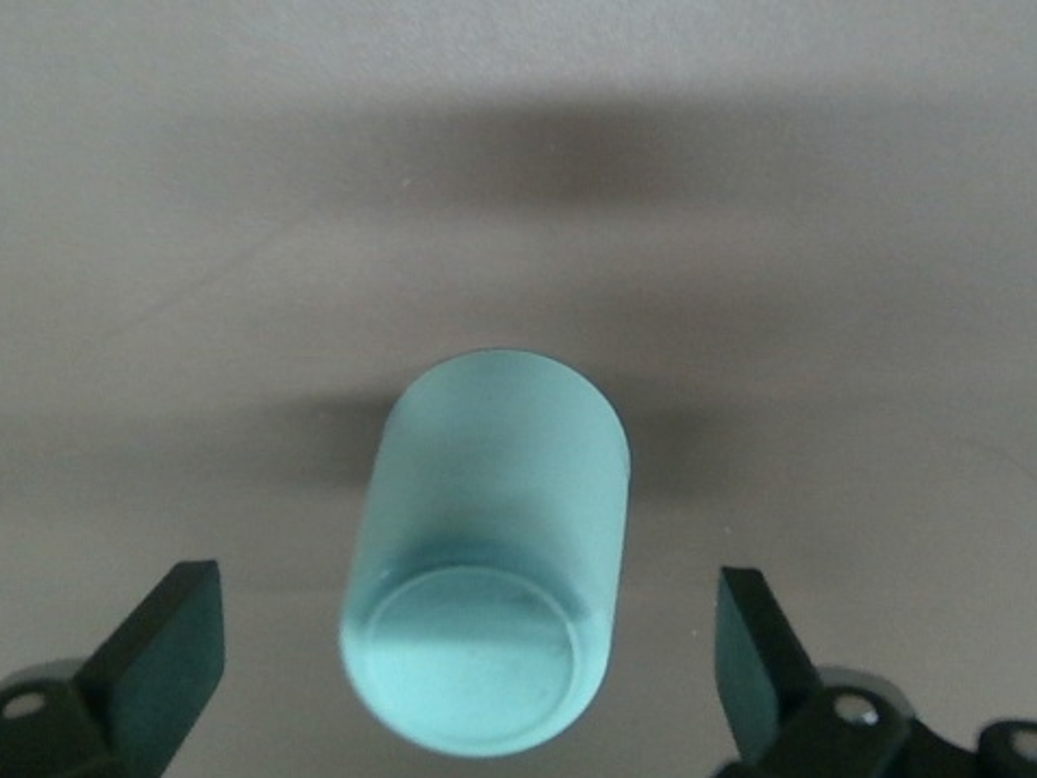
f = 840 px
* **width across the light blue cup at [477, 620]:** 0.056 meters.
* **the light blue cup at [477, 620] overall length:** 0.099 meters.
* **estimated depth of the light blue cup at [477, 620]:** 0.161 meters.
